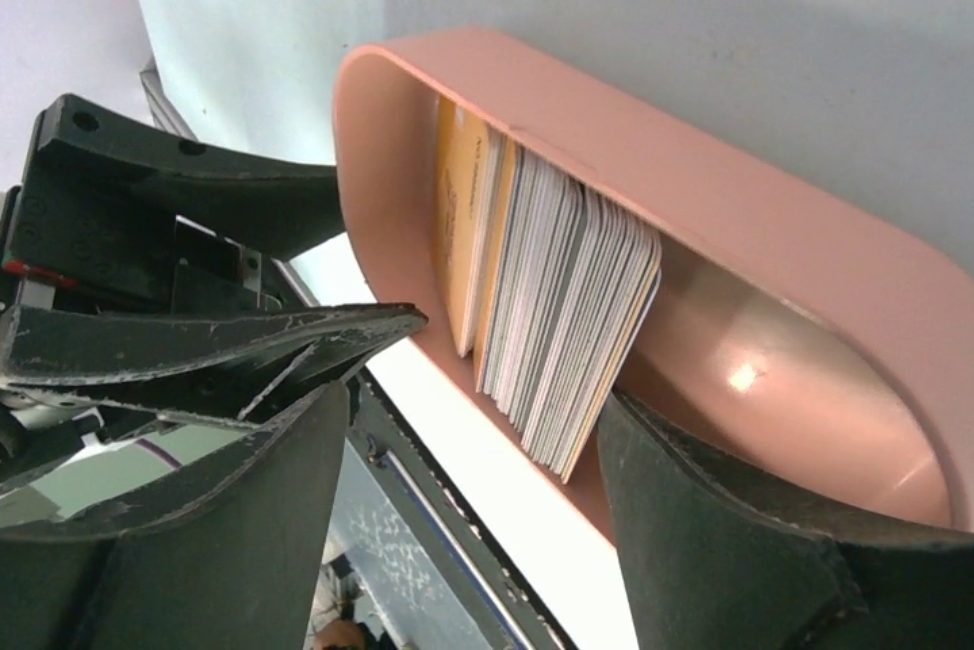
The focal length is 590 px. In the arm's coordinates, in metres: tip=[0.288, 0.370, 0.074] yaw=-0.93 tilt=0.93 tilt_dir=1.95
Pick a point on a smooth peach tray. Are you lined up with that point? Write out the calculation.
Smooth peach tray: at (827, 352)
Going straight down, the gripper lands at: (531, 356)
Error right in the image: about 0.056 m
Error up in the image: about 0.018 m
Image right, in the arm's axes = (cos(yaw), sin(yaw)) = (cos(-0.93), sin(-0.93)) = (0.598, -0.802)
Image up, in the arm's axes = (-sin(yaw), cos(yaw)) = (0.802, 0.598)
Move = error right * image right + error up * image up = 0.056 * (0.598, -0.802) + 0.018 * (0.802, 0.598) = (0.048, -0.034) m
Target = tip + move = (0.288, 0.370) + (0.048, -0.034) = (0.336, 0.336) m
Length of the move = sqrt(0.048^2 + (-0.034)^2) = 0.059 m
Lined up (within 0.02 m)? 0.059 >= 0.02, so no
